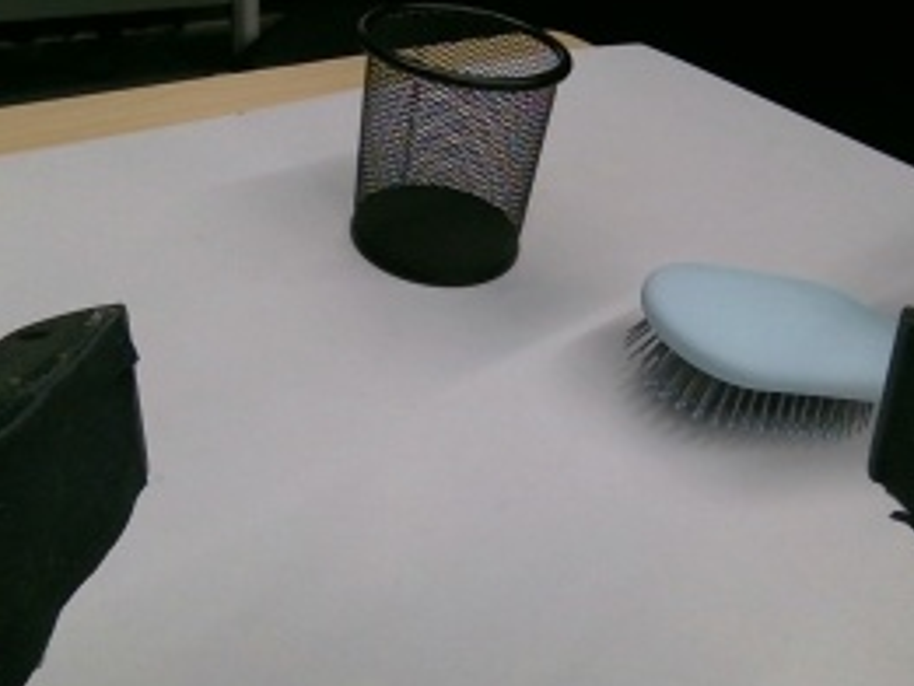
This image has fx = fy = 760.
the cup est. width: 3.0 in.
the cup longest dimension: 5.0 in.
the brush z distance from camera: 10.9 in.
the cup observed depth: 12.3 in.
